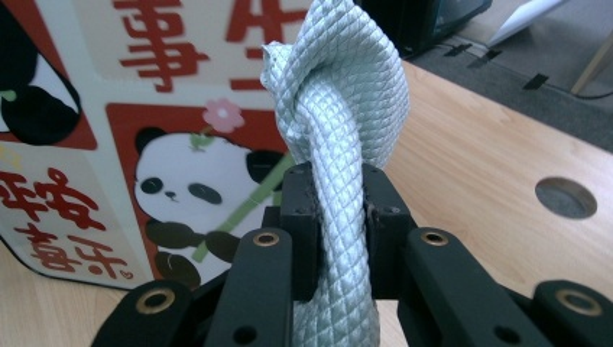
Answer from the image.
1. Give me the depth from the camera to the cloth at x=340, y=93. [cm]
It's 9.5 centimeters away.
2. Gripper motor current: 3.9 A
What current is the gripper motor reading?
3.9 A
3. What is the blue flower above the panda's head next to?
The flower above the panda's head is pink, not blue, and it is next to the top of a green bamboo stalk.
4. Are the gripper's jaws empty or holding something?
The jaws are closed around something and holding it.
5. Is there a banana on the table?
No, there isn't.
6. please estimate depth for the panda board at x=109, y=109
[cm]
Somewhere near 17.5 centimeters.
